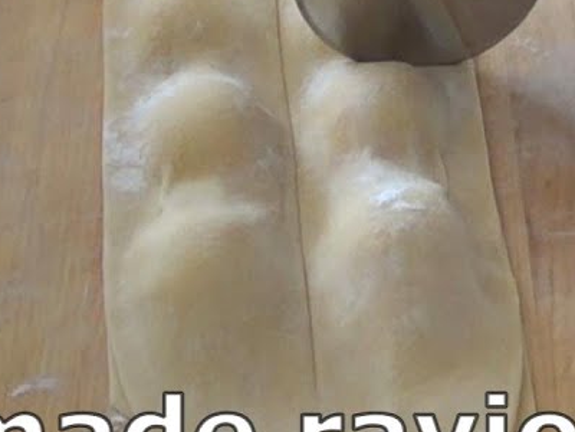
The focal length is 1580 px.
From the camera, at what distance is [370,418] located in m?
0.72

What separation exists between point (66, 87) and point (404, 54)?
19 cm

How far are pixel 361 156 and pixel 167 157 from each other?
10 centimetres

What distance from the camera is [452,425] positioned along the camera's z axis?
2.36ft

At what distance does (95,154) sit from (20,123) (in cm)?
5

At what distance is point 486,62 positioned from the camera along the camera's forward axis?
921mm

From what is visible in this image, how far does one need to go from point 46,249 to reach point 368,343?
0.58 ft

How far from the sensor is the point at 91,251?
0.81 m

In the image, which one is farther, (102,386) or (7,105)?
(7,105)

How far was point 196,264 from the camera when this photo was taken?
76 cm

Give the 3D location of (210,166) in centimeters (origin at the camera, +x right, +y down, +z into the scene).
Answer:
(-4, -3, 82)

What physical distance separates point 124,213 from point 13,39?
0.55 feet

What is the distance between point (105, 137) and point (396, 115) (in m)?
0.16

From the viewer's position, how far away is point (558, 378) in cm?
75

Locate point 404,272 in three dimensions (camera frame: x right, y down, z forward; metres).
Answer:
(0.06, 0.03, 0.76)

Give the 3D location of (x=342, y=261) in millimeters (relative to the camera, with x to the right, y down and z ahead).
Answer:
(27, 22, 777)

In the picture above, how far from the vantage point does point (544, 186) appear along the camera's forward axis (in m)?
0.85

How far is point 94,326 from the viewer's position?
2.53 feet

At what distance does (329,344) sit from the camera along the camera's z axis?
2.47 feet

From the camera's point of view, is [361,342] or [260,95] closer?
[361,342]
